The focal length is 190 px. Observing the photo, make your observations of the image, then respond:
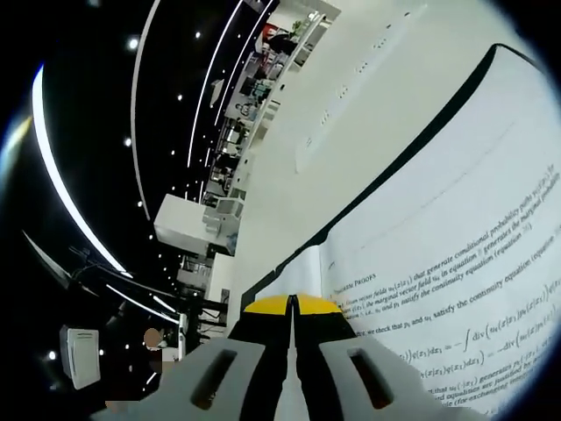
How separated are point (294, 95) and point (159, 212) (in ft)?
15.411

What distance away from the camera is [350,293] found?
86 mm

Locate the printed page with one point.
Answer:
[456, 238]

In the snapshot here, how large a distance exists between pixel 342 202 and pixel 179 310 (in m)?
0.524

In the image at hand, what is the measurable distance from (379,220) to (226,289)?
77.83 inches

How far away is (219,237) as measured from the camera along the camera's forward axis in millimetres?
4011

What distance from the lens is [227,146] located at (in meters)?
5.181

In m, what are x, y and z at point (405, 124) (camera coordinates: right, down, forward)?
(0.075, -0.058, 0.091)

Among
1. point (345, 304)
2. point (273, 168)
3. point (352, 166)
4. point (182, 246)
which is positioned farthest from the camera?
point (182, 246)

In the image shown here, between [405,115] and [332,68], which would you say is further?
[332,68]

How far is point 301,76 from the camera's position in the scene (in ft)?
1.573

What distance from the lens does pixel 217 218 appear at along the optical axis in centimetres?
349.6

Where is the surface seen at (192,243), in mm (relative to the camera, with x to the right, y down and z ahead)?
(-2317, 700, 4028)

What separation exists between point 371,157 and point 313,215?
80 millimetres

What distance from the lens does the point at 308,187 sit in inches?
8.10

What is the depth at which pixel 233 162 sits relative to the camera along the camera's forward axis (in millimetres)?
4361

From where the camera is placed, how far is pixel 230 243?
3.830m

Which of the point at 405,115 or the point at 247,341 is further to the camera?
the point at 405,115
